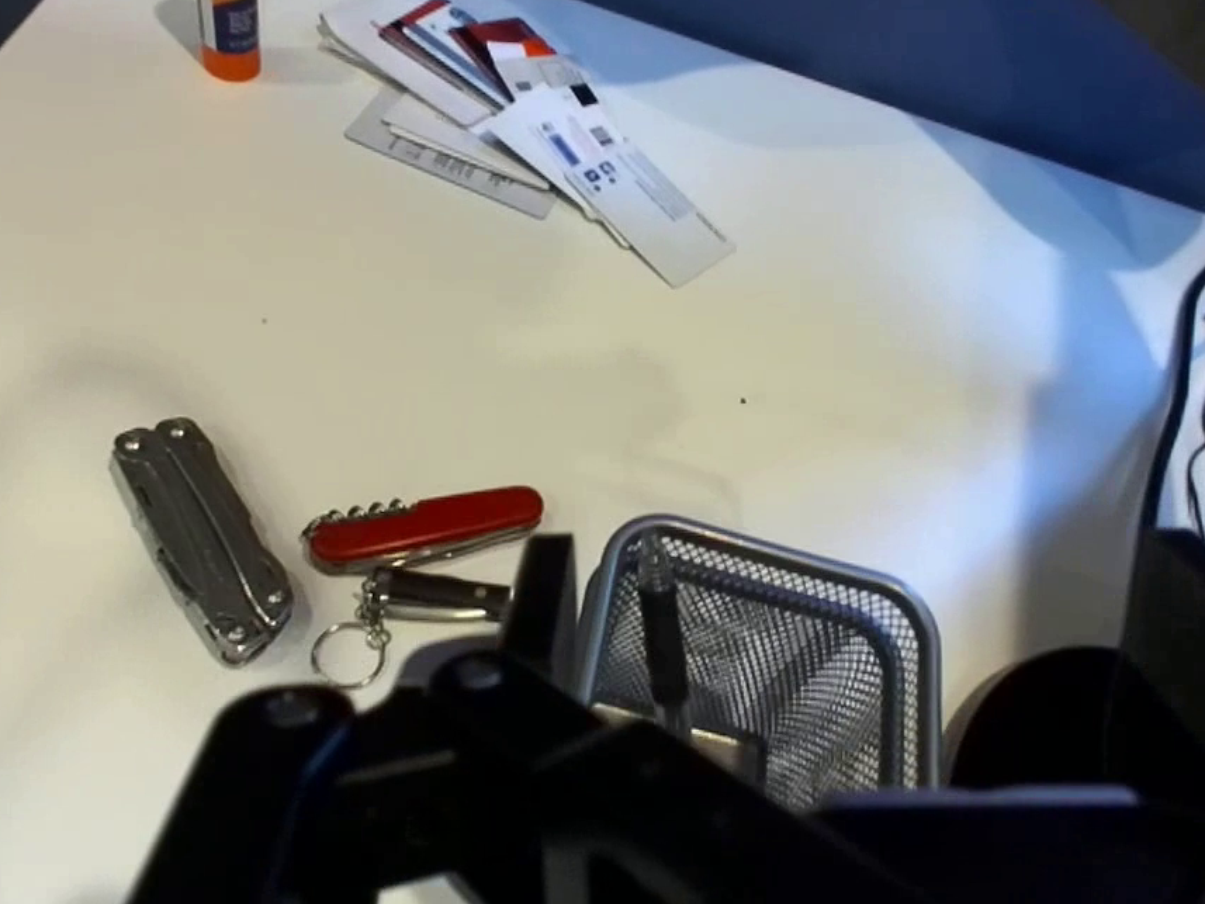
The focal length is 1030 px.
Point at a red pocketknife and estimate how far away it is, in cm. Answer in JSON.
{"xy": [428, 526], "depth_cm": 39.6}
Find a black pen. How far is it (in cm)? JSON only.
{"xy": [664, 647], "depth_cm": 29.0}
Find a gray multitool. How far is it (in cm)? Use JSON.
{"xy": [198, 544], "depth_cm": 36.4}
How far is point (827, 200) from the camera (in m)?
0.562
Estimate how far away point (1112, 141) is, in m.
0.613
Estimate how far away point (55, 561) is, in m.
0.366
